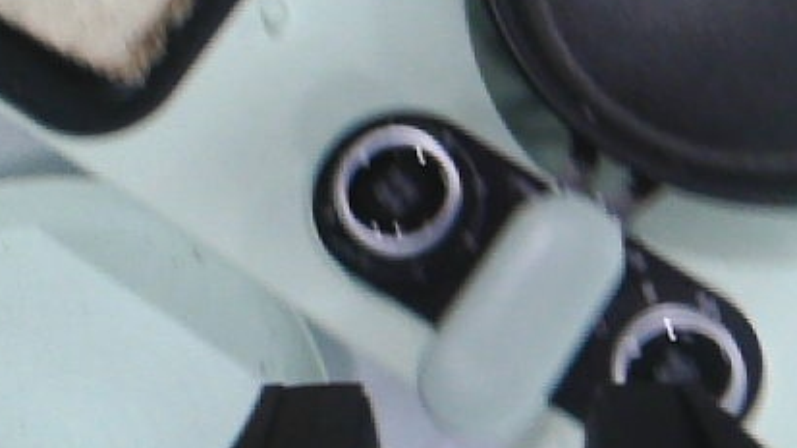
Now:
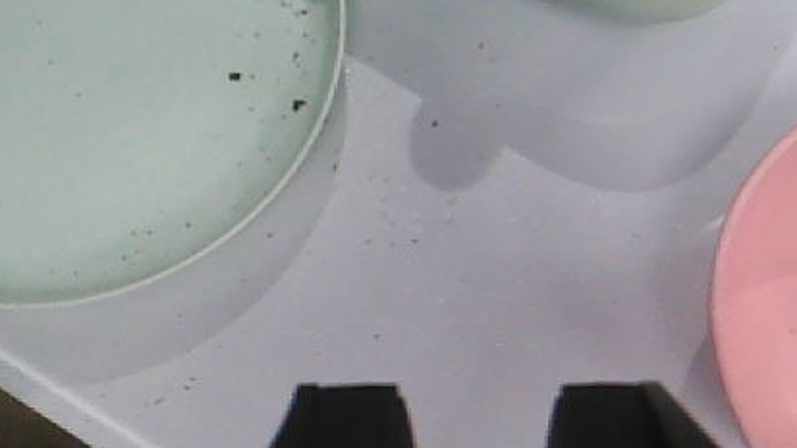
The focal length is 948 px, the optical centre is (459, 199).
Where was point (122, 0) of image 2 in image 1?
[109, 401]
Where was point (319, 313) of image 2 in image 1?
out of view
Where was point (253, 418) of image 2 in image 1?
out of view
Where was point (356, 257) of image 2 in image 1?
out of view
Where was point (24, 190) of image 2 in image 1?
out of view
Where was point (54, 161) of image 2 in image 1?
out of view
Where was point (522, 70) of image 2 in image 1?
out of view
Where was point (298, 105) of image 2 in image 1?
out of view
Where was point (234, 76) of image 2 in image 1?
out of view
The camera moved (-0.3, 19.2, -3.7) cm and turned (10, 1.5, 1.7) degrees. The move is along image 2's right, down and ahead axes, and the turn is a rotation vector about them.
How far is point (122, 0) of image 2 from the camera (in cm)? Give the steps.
Match in image 1: (109, 401)
Lens distortion: small
With the camera's turn undone = (109, 401) rotated by (-10, -1.5, -1.7) degrees = (69, 597)
Parallax in y = 597 - 0 = 597 px
Pixels from centre = 597 - 199 = 398 px
Depth = (focal length * move down - pixels from centre * move ahead) / parallax = (948 * 19.2 - 398 * (-3.7)) / 597 = (18201.6 - (-1472.6)) / 597 = 19674.2 / 597 = 33.0 cm
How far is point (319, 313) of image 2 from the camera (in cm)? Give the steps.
Match in image 1: out of view, so can't triangulate
Estimated depth ~ 30.5 cm
